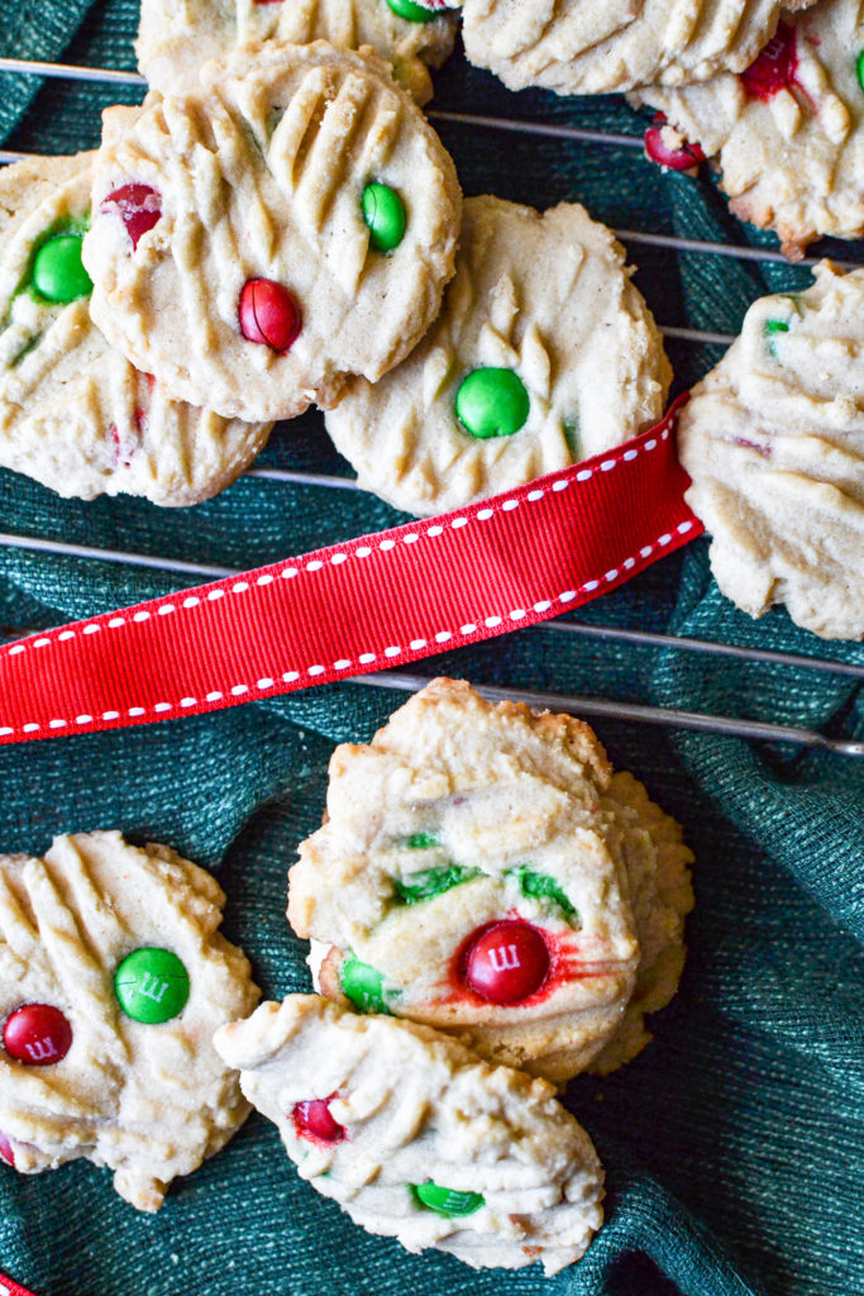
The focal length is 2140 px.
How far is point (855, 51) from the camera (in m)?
0.348
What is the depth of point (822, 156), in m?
0.349
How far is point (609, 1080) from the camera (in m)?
0.366
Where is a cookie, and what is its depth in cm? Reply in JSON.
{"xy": [493, 885], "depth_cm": 32.7}
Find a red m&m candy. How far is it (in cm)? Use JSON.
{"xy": [506, 962], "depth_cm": 32.4}
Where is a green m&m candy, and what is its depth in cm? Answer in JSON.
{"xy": [433, 882], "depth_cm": 33.0}
